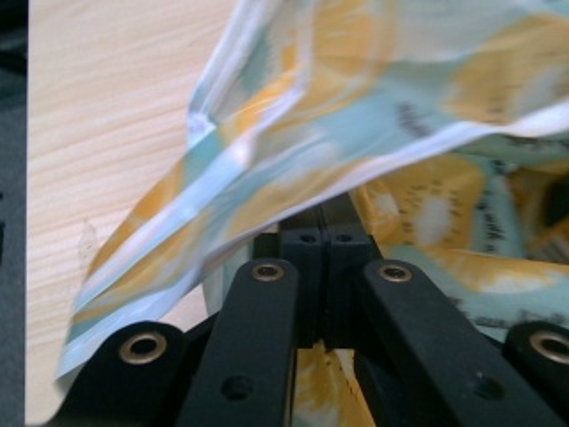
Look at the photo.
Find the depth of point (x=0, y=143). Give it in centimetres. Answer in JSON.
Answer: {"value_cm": 101.7}
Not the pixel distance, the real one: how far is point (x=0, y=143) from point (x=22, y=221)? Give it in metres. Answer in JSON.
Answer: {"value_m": 0.275}
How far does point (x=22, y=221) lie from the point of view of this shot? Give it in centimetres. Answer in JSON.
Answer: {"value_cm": 89.8}
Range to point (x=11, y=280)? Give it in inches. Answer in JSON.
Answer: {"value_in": 32.9}
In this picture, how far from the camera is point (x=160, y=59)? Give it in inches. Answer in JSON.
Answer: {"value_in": 9.2}
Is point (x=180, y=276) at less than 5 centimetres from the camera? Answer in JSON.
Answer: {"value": false}
